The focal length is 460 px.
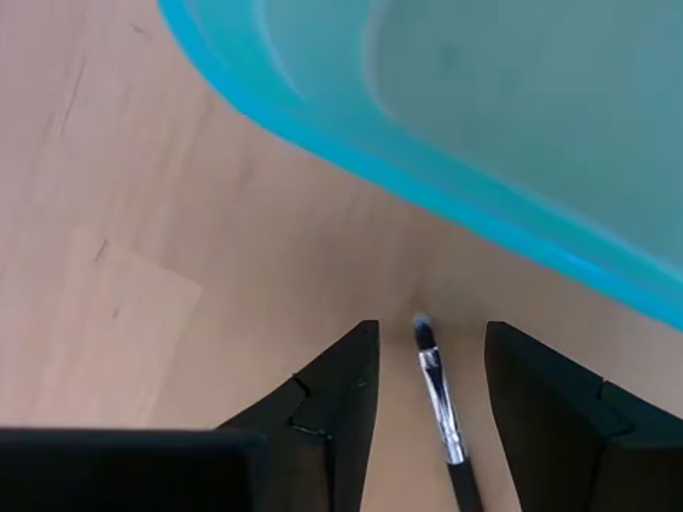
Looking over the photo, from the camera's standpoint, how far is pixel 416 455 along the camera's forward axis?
0.12 m

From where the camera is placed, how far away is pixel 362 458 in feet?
0.27

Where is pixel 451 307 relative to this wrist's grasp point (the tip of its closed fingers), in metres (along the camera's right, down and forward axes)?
(0.006, -0.008, 0.002)

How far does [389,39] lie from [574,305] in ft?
0.24

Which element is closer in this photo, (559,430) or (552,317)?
(559,430)

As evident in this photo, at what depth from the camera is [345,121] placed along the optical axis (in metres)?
0.10

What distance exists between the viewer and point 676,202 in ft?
0.32

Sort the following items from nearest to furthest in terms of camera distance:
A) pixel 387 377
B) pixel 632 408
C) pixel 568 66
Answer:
pixel 632 408
pixel 568 66
pixel 387 377

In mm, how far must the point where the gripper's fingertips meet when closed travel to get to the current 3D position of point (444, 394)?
17

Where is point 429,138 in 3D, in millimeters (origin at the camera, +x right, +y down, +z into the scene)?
(20, -26, 102)

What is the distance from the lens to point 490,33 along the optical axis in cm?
9.6

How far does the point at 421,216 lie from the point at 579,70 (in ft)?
0.15

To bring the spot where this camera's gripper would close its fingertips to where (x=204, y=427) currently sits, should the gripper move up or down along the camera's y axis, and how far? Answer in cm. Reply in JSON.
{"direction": "down", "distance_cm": 2.6}

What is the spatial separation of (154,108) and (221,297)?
1.85 inches

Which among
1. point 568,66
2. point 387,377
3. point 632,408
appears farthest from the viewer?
point 387,377

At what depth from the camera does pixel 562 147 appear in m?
0.10

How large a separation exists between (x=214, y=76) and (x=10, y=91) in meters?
0.05

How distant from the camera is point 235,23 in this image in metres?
0.10

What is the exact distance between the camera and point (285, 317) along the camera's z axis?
0.382ft

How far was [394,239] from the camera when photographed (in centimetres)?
10.8

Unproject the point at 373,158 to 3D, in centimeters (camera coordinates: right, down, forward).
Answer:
(0.8, -2.2, 10.5)

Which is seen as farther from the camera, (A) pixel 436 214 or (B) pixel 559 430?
(A) pixel 436 214

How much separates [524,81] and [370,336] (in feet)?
0.21

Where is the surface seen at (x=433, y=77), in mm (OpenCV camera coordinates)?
(20, -39, 100)

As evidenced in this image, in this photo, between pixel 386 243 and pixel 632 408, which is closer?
pixel 632 408

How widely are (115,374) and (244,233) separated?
53 mm

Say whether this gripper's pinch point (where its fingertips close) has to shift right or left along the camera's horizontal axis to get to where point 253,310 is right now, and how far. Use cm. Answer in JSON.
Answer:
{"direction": "left", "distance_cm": 4.3}
